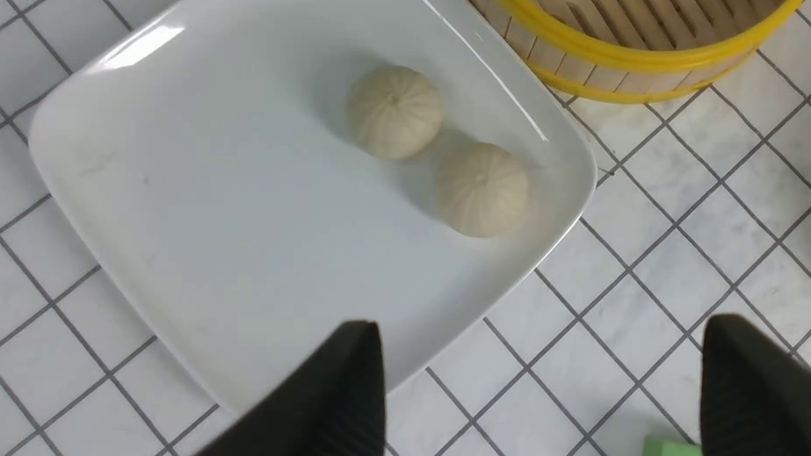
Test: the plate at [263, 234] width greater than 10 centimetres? Yep
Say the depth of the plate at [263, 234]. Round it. 17 inches
